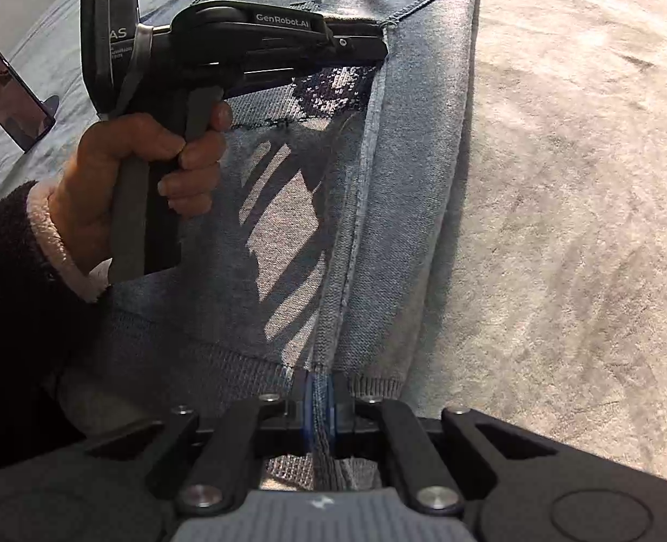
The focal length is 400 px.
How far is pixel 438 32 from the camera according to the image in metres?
0.251

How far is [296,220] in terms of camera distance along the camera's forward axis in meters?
0.244

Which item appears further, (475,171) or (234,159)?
(234,159)

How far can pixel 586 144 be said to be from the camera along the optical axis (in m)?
0.203

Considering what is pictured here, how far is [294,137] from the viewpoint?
26.9 centimetres

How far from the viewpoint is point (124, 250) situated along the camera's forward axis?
0.193 meters

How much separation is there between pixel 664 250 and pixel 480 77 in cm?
16.6

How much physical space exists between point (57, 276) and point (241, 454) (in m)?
0.201

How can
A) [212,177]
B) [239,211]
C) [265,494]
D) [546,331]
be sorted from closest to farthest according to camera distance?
[265,494] → [546,331] → [212,177] → [239,211]

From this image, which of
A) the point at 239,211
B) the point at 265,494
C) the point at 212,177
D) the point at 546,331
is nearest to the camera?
the point at 265,494

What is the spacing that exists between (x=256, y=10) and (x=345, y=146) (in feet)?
0.350

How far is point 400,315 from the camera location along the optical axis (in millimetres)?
195

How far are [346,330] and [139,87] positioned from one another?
16.2cm

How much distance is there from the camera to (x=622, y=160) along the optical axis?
7.59 inches

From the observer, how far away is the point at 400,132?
0.232 meters

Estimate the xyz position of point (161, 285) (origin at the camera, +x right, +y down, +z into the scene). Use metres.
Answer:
(-0.119, 0.009, 0.261)

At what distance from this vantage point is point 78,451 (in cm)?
6.2

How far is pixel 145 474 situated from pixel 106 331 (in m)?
0.245

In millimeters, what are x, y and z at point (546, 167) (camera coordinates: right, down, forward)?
(125, -61, 207)

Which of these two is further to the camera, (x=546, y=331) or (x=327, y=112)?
(x=327, y=112)

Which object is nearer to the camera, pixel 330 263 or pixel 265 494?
pixel 265 494

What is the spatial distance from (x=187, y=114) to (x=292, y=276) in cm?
11.0

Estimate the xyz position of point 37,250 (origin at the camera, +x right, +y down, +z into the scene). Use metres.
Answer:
(-0.175, -0.014, 0.191)
